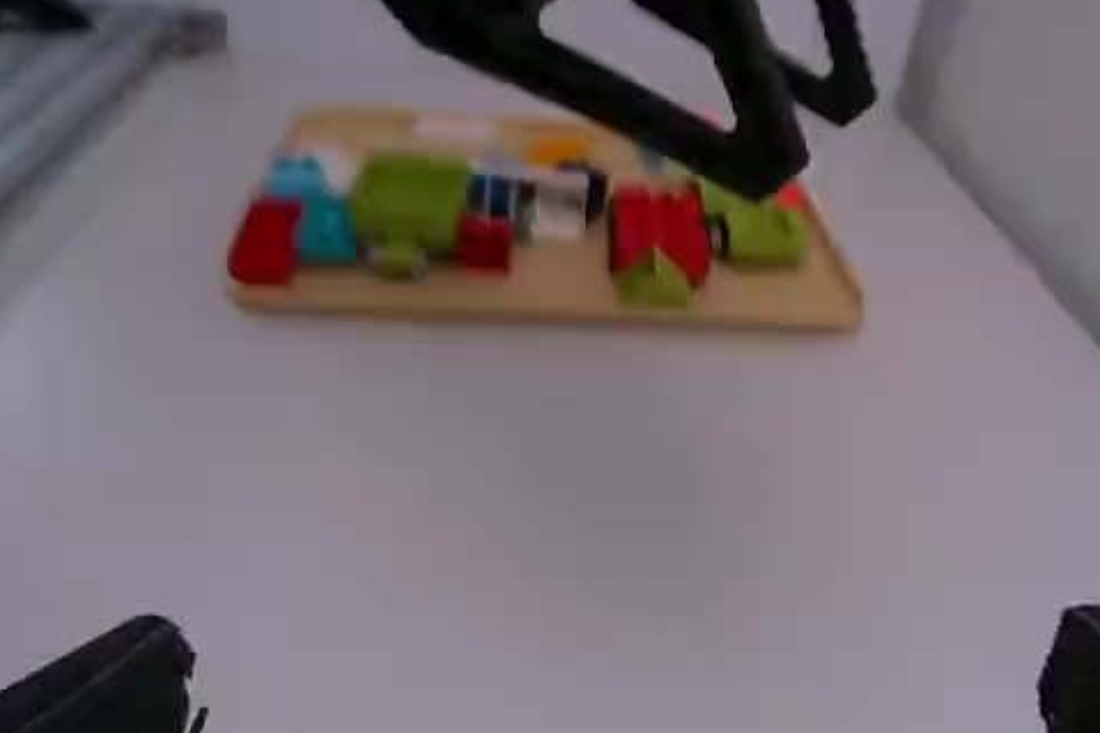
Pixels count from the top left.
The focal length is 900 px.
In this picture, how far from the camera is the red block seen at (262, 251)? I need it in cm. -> 50.2 cm.
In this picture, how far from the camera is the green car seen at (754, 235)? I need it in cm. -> 58.3 cm.
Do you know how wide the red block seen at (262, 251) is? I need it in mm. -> 33 mm.
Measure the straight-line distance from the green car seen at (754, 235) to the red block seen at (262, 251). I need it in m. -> 0.298 m.
